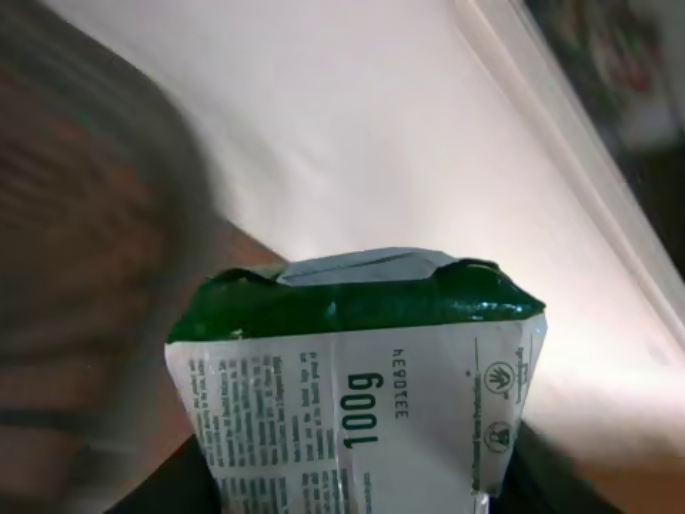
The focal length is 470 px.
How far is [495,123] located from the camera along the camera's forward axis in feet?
1.241

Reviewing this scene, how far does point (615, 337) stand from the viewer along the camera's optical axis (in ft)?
1.998

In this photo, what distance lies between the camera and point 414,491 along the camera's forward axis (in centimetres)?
6.6

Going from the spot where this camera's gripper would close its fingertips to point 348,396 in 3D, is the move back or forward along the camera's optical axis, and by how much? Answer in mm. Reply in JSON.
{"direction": "back", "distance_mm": 31}

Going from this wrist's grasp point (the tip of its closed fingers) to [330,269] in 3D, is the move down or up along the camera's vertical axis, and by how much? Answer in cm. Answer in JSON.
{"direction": "up", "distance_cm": 3.2}

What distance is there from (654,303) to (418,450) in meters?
0.598

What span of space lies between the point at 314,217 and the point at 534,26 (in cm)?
29.5

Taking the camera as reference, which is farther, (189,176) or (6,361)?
(189,176)

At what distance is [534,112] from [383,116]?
124mm

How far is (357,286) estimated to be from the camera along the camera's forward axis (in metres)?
0.068

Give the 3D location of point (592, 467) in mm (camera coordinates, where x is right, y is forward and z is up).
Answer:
(605, 1080, -509)

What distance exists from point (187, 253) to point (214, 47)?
9.08 inches

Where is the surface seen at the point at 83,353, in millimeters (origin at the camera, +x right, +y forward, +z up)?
(-234, 428, -87)

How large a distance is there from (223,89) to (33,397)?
11.99 inches

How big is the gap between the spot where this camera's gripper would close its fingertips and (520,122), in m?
0.345

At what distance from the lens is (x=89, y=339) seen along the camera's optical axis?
0.434m

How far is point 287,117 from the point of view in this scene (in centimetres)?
42.5

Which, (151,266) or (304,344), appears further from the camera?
(151,266)

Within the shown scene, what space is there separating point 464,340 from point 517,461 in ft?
0.066

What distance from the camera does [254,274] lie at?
2.97 inches

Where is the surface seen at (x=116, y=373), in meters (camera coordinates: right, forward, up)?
(-0.211, 0.442, -0.109)

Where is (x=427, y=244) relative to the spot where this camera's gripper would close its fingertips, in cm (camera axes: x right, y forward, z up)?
(9.5, 43.8, 4.8)

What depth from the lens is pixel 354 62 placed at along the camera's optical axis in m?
0.362

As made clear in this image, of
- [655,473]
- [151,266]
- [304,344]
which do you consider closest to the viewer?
[304,344]

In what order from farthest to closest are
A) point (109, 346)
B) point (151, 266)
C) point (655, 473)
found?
point (655, 473)
point (151, 266)
point (109, 346)

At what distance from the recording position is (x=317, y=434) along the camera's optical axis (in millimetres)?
65

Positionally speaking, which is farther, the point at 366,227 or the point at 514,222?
the point at 366,227
